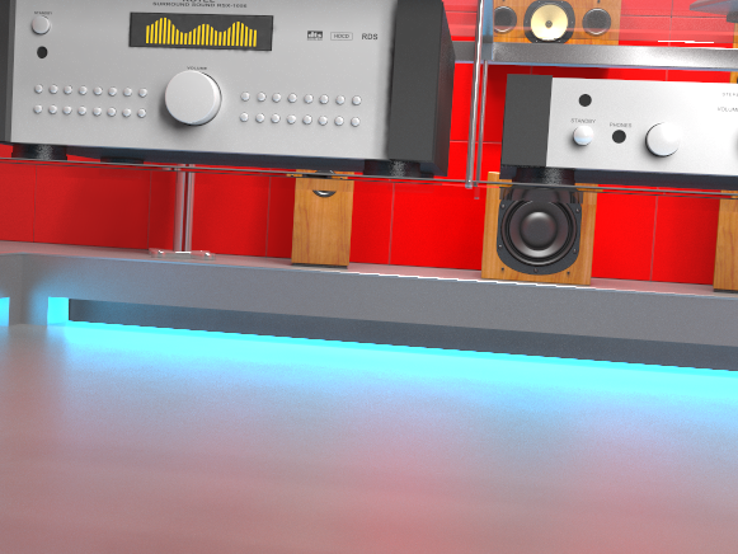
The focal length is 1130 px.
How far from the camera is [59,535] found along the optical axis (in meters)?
1.46

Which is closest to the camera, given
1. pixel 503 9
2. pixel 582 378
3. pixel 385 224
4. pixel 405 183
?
pixel 405 183

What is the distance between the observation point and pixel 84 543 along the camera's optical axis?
56.7 inches

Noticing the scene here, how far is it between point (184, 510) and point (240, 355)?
69.6 inches

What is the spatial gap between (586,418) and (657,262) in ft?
6.08

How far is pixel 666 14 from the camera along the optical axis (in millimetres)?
1279

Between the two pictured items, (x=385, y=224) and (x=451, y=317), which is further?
(x=385, y=224)

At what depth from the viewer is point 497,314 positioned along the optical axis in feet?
12.0

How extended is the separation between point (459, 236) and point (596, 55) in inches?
119

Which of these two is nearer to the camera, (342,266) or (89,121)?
(89,121)

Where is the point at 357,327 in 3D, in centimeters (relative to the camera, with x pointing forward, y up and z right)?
(392, -17, -4)

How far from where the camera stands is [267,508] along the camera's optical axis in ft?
5.49

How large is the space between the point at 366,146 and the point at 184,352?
2.46 m

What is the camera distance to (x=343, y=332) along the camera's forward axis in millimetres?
3926

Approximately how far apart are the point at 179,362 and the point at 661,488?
5.10 feet

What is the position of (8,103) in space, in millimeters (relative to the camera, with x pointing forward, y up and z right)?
(1025, 161, -334)

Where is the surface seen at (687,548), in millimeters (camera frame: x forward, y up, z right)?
(1631, -385, 450)

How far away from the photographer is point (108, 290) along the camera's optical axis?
3.80m

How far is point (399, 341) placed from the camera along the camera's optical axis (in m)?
3.91

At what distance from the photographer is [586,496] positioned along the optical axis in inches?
74.8

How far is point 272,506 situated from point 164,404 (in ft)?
2.78

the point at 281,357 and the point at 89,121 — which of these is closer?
the point at 89,121

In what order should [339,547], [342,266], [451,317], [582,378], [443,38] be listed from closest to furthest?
[443,38] < [339,547] < [582,378] < [451,317] < [342,266]
